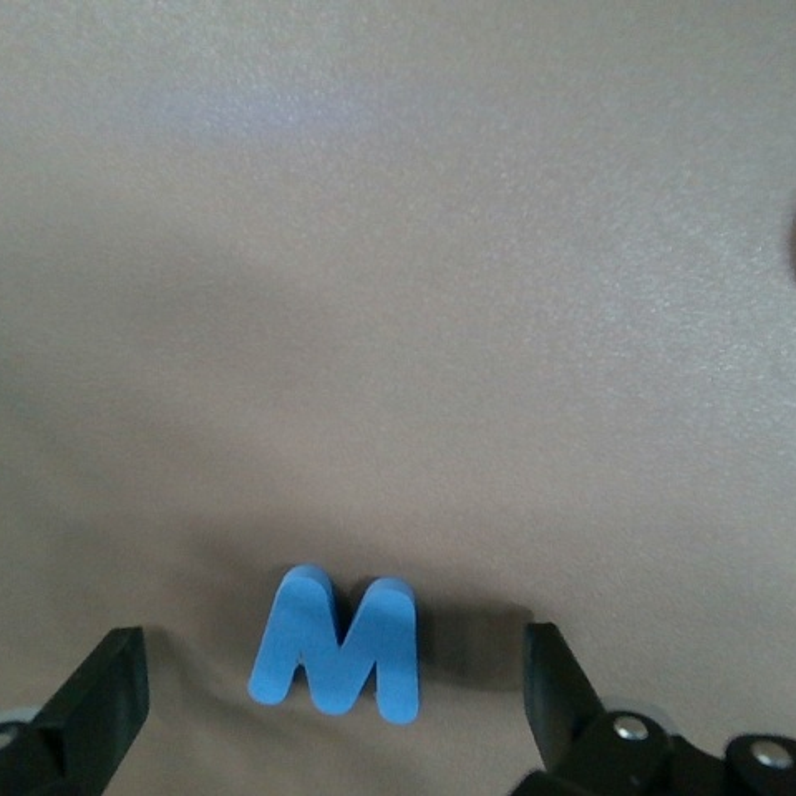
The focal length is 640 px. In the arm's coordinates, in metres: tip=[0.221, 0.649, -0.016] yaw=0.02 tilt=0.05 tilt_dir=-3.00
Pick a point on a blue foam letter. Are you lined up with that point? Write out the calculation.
Blue foam letter: pixel (302, 637)
Going straight down, the gripper lands at: (336, 634)
Offset right in the image ≈ -0.005 m
Offset up in the image ≈ 0.009 m
Image right, in the arm's axes = (cos(yaw), sin(yaw)) = (cos(0.02), sin(0.02)) = (1.000, 0.020)
Image up, in the arm's axes = (-sin(yaw), cos(yaw)) = (-0.020, 1.000)
Move = offset right · image right + offset up · image up = -0.005 · (1.000, 0.020) + 0.009 · (-0.020, 1.000) = (-0.005, 0.009) m
New position = tip + move = (0.221, 0.649) + (-0.005, 0.009) = (0.216, 0.658) m
Distance to move = √((-0.005)² + 0.009²) = 0.010 m
Lined up (within 0.02 m)? 0.010 < 0.02, so yes
